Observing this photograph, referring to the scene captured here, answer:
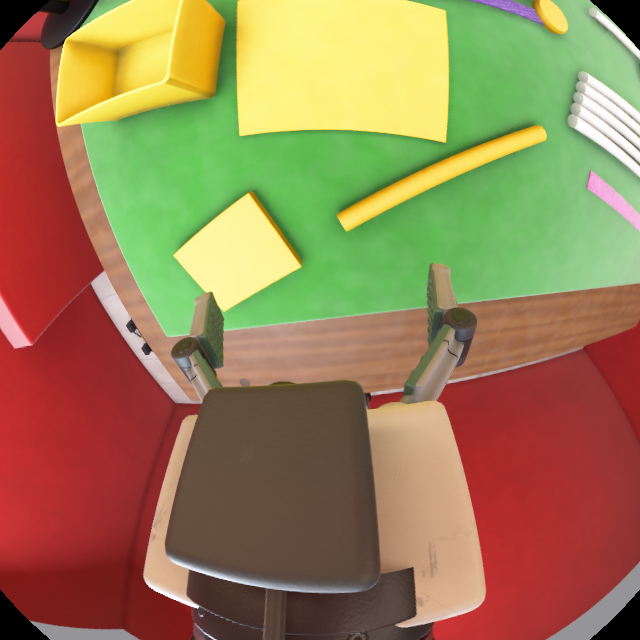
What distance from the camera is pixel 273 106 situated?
22.7 centimetres

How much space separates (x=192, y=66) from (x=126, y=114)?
0.14m

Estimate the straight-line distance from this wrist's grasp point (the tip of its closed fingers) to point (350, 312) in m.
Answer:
0.28

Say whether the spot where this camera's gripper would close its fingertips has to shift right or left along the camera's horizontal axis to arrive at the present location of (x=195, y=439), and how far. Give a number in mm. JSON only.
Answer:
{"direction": "left", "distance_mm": 21}

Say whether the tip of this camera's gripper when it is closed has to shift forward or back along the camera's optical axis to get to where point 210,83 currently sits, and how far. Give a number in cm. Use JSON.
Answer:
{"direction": "forward", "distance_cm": 2.8}

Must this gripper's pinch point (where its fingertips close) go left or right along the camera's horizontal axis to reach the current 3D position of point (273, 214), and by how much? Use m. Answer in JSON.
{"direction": "left", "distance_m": 0.064}

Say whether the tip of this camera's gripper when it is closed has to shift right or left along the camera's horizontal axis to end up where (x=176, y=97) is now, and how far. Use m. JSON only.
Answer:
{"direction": "left", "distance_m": 0.166}

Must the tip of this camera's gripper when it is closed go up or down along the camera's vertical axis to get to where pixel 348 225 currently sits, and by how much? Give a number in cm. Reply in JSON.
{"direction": "up", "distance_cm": 10.4}

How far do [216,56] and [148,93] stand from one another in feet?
0.36

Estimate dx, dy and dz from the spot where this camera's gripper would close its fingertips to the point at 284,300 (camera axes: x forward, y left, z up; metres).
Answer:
(0.258, 0.059, 0.014)

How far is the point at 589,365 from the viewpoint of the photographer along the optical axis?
145.0 cm

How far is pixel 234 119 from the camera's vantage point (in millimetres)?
237

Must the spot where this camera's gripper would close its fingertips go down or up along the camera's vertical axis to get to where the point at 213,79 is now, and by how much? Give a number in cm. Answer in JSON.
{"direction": "up", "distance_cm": 27.6}

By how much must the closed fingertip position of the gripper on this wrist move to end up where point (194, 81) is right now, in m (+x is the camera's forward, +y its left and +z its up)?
(-0.002, 0.131, 0.232)

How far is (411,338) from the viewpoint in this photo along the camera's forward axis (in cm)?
49.9

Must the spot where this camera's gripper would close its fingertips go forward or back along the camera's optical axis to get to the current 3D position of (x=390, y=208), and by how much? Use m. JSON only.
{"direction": "forward", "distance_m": 0.160}

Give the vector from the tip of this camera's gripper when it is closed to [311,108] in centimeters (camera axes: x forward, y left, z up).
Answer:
(7.3, 1.0, 23.8)

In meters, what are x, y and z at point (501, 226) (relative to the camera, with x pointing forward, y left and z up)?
(0.318, -0.296, 0.153)

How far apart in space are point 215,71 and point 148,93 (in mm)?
103

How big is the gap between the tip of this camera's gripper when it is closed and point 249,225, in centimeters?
21.5
